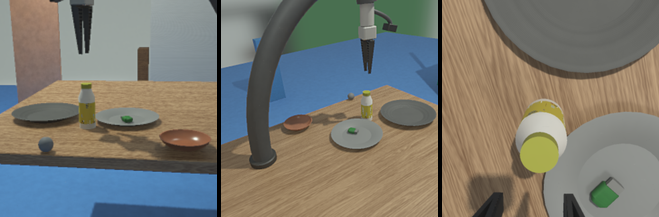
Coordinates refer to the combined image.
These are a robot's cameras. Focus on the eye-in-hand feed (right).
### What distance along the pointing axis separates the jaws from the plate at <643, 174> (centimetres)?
20.4

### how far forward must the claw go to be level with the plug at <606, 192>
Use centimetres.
18.8

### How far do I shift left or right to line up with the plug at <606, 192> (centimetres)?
right by 7.2

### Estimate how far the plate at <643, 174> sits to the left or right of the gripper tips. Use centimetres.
right by 11.9

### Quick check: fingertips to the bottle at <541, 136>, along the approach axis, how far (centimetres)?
8.3

